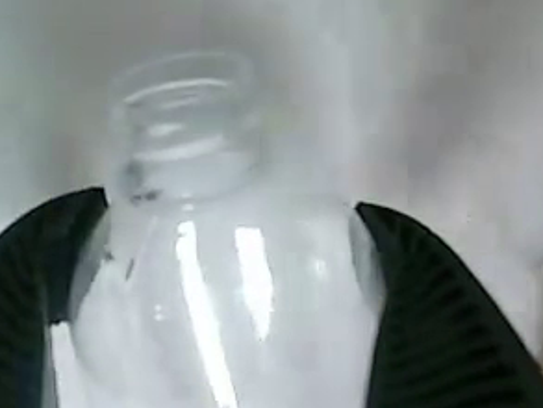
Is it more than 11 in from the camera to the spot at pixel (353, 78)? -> No.
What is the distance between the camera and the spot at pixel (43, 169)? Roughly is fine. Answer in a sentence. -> The spot at pixel (43, 169) sits about 6 in away.
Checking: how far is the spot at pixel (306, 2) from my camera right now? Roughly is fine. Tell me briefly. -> Roughly 5 in from the viewpoint.
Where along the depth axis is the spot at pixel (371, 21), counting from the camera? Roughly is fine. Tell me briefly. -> 6 in or so.
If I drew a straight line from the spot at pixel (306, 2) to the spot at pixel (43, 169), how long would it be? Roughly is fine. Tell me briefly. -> Around 2 in, point to point.
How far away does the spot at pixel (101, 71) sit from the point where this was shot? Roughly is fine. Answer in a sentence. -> The spot at pixel (101, 71) sits about 5 in away.
